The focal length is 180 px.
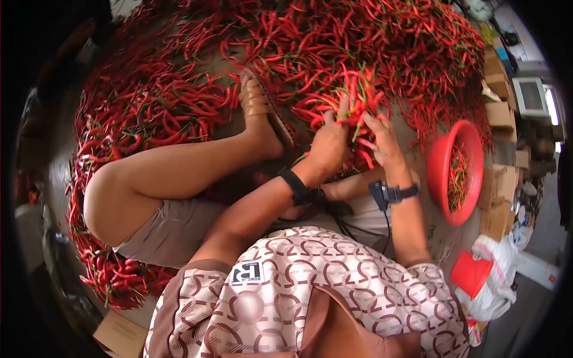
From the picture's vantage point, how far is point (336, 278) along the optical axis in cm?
19.5

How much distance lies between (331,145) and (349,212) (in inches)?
7.59

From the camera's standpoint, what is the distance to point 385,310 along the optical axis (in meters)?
0.14

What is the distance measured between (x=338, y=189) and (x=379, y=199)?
12.8 cm

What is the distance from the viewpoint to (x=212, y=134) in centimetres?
43.0

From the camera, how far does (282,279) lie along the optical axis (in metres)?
0.18

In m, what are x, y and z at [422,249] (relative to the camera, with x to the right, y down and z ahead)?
(0.254, 0.128, 0.279)

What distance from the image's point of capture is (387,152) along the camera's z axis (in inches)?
12.09

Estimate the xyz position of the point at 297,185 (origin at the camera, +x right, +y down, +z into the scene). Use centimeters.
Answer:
(0.7, 0.1, 31.3)

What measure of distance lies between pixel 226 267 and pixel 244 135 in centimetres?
27.4

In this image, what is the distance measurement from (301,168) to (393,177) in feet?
0.60

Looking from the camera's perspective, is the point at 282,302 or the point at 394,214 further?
the point at 394,214

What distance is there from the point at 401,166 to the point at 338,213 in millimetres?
195

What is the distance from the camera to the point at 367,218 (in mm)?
441

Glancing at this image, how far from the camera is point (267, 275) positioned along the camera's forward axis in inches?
7.09

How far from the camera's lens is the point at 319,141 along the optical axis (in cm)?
34.7

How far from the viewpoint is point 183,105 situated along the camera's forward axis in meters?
0.36

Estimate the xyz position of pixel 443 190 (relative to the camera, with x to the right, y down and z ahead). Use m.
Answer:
(0.540, 0.022, 0.496)

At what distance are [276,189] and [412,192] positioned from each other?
27.2cm
